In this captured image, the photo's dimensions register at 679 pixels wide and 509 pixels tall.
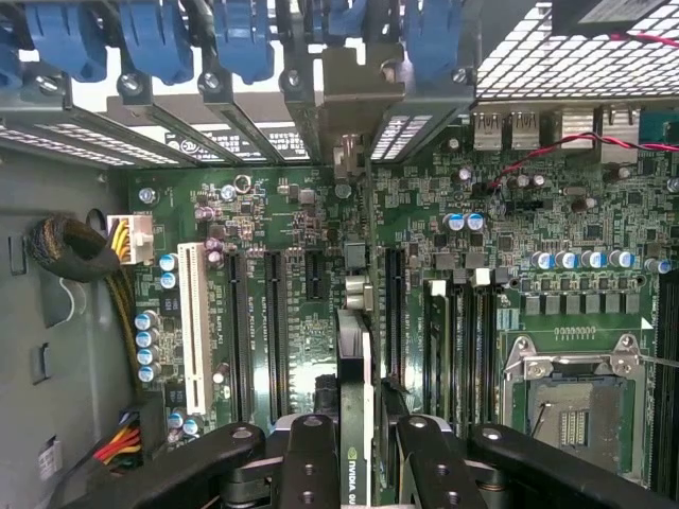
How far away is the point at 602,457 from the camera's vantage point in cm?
22.3

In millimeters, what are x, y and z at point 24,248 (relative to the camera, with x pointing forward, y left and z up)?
(153, 116, 4)

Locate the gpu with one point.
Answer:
(355, 351)

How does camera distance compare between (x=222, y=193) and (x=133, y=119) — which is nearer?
(x=133, y=119)

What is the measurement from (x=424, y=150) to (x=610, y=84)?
0.08 m

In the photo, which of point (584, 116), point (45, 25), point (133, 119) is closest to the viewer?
point (45, 25)

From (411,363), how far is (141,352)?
139 millimetres

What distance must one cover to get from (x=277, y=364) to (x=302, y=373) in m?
0.01

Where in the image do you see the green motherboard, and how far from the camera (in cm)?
(266, 234), 21.5 cm

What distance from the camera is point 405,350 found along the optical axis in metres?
0.22

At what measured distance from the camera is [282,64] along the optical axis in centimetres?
10.1

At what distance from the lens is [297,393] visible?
22.0 cm

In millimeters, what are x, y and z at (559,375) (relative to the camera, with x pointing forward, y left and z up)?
(219, -117, -62)

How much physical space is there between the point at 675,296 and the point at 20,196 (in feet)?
0.99

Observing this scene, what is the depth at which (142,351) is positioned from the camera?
0.21m

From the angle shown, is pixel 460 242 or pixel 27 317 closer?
pixel 27 317

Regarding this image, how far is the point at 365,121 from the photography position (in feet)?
0.41

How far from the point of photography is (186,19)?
0.307ft

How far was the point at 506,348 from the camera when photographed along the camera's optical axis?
0.22 m
